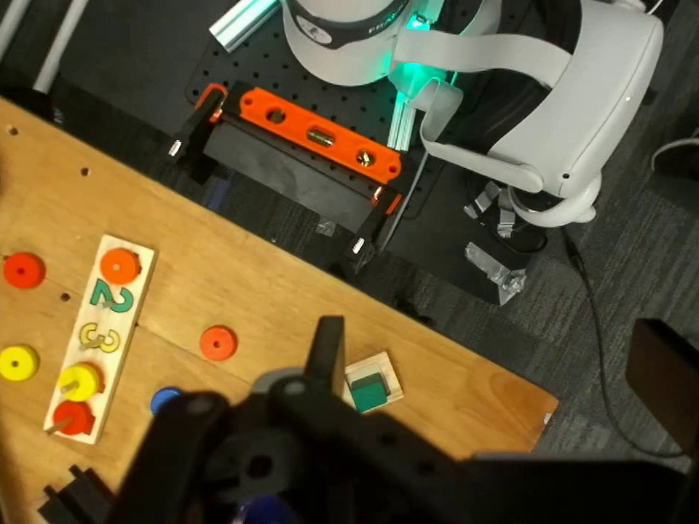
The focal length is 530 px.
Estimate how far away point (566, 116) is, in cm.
43.6
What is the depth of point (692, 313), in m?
1.493
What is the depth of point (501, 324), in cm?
147.6
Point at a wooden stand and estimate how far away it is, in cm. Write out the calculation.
Position in the image: (124, 319)
Endpoints: (69, 438), (130, 241)
Size in the image = sqrt((130 - 69)**2 + (438 - 241)**2) = 206 px
True size ~ 21.0 cm
Depth = focal length * true size / size in the image = 530 * 21.0 / 206 = 54.0 cm
